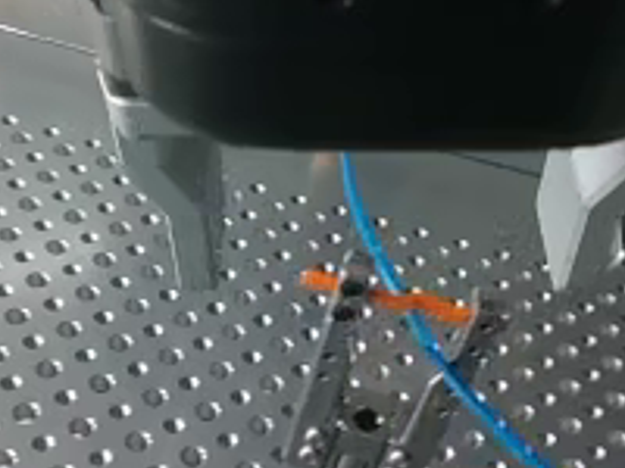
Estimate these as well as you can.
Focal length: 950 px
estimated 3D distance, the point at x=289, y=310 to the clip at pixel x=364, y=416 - 19 centimetres
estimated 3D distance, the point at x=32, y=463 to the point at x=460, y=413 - 16 centimetres
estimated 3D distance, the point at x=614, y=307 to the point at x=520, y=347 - 6 centimetres
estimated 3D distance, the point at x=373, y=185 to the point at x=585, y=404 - 14 centimetres
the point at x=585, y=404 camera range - 39 centimetres
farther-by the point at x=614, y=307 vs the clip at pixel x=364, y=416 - 22 centimetres
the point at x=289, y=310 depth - 40 centimetres
